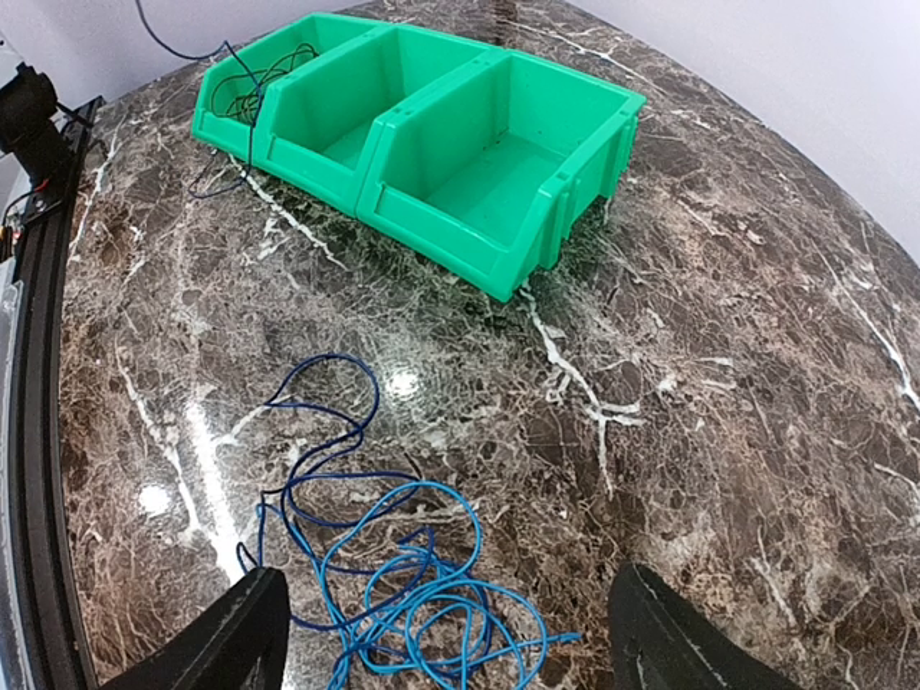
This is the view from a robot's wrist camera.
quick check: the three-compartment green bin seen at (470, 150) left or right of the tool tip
right
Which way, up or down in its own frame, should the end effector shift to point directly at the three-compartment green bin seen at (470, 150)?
up
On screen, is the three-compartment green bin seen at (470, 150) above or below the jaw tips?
above
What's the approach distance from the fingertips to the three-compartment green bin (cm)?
33.5 cm
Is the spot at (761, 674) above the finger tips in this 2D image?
no
